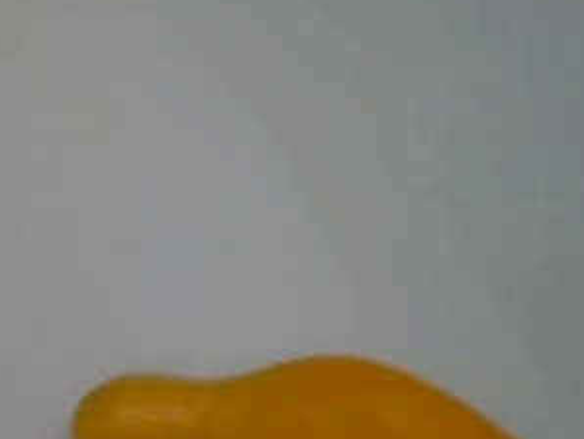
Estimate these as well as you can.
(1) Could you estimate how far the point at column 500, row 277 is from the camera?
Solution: I'd say 26.3 centimeters.
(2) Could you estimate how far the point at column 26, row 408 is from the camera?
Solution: I'd say 22.7 centimeters.
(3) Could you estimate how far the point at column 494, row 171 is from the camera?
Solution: I'd say 28.6 centimeters.
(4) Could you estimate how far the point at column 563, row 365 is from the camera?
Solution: I'd say 24.9 centimeters.
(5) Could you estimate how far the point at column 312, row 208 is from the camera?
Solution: I'd say 27.0 centimeters.
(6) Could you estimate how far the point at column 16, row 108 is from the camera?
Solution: I'd say 28.1 centimeters.
